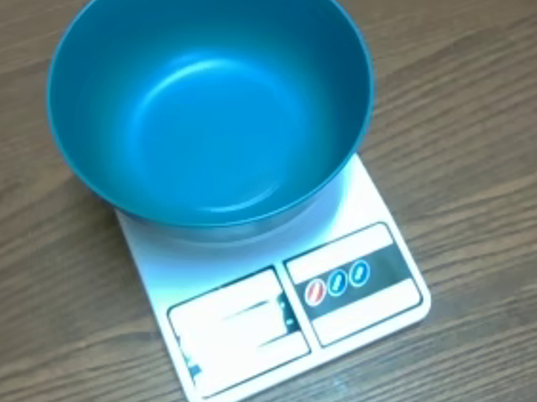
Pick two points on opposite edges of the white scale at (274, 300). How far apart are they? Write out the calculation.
Real size ≈ 15.1 cm
Opposite edges: (156, 317), (394, 222)
Size in pixels = √((394 − 156)² + (317 − 222)²) = 256 px
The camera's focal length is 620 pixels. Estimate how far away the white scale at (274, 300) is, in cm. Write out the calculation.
Distance = focal length × real size ÷ size in pixels = 620 × 15.1 ÷ 256 = 36.6 cm
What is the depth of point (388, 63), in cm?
44.6
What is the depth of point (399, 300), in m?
0.36
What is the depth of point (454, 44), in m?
0.45
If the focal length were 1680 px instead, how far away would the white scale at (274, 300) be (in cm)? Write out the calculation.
Distance = focal length × real size ÷ size in pixels = 1680 × 15.1 ÷ 256 = 99.1 cm
